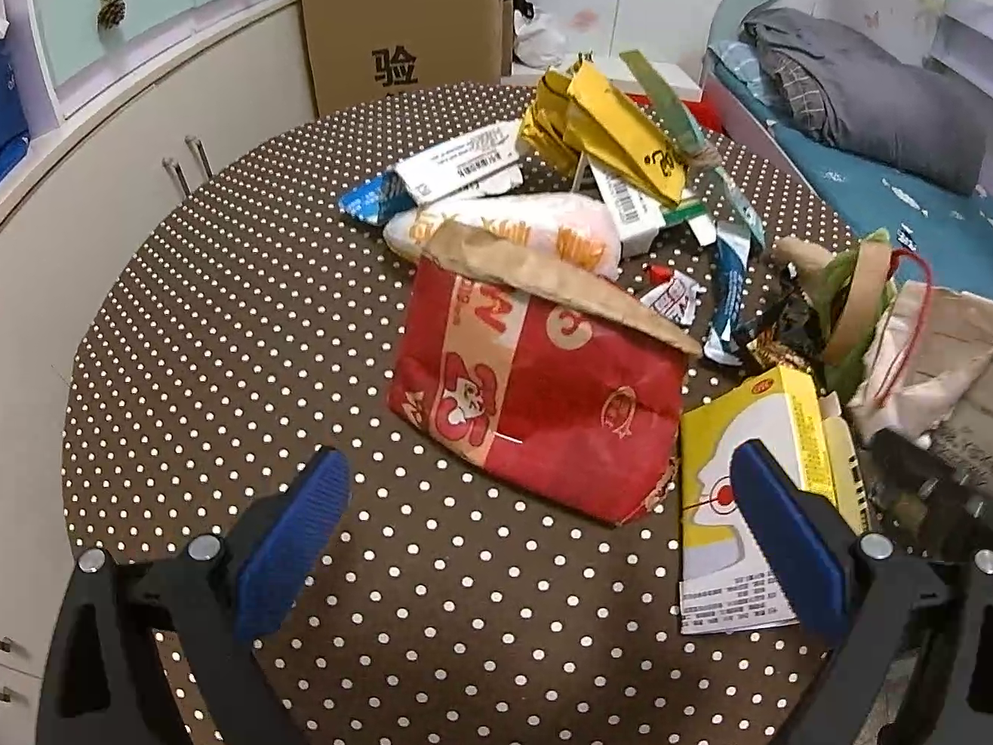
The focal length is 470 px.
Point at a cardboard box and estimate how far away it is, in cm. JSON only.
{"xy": [399, 32], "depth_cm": 86.5}
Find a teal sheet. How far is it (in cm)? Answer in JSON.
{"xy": [912, 205], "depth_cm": 95.9}
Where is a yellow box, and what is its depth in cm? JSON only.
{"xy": [776, 421], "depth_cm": 14.8}
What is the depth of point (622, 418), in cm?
16.5
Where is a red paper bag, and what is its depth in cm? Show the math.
Pixel: (535, 394)
Edge pixels: (408, 317), (676, 431)
Apparent size = √((676 − 408)² + (431 − 317)²) = 291 px
Real size ≈ 11.2 cm
Distance from the camera = focal length × real size / apparent size = 470 × 11.2 / 291 = 18.1 cm
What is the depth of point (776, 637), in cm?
13.0
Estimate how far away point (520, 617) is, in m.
0.139
